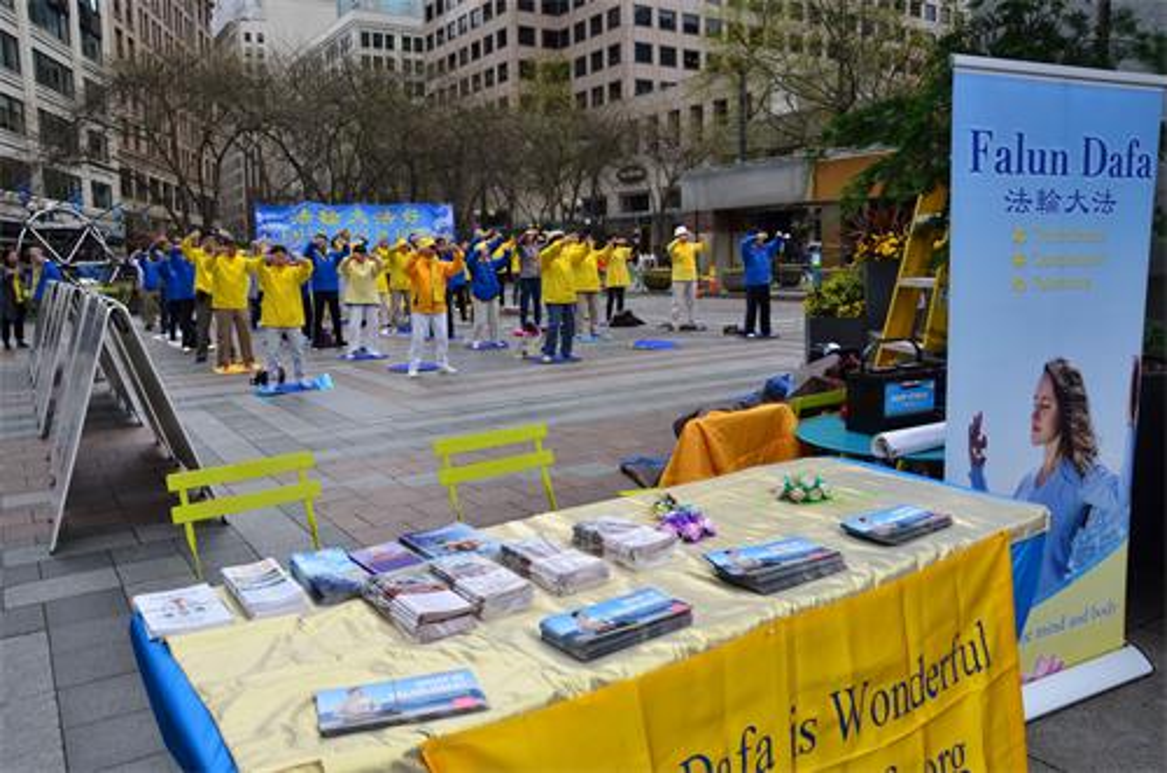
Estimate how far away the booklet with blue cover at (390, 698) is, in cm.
180.8
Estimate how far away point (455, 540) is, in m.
2.712
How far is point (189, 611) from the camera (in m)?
2.291
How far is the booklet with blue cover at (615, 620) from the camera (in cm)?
209.0
